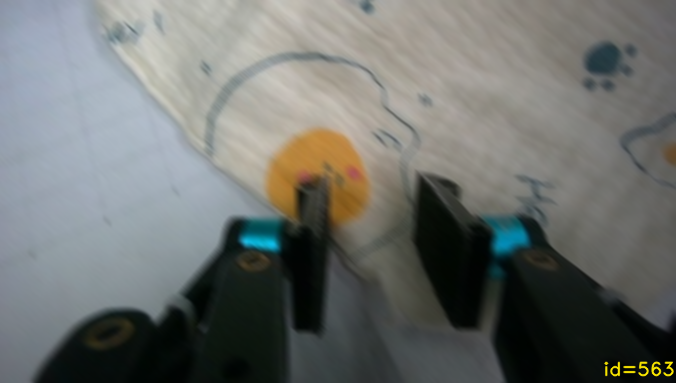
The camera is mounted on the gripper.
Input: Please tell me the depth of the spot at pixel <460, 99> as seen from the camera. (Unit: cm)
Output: 10.6 cm.
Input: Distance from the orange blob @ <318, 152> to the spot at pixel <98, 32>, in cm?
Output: 12.8 cm.
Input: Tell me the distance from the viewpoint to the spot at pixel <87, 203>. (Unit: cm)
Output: 11.8 cm.
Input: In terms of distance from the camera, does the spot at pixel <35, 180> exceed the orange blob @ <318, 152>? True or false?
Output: True.
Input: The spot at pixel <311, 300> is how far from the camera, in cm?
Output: 7.2 cm.
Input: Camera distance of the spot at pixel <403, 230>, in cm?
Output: 9.4 cm.
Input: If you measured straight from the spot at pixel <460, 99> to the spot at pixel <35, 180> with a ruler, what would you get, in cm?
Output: 14.7 cm.
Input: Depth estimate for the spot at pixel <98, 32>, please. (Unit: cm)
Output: 15.3 cm.
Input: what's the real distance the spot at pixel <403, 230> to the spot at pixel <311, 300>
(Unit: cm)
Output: 3.4 cm.
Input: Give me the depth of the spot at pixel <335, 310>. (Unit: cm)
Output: 10.2 cm.
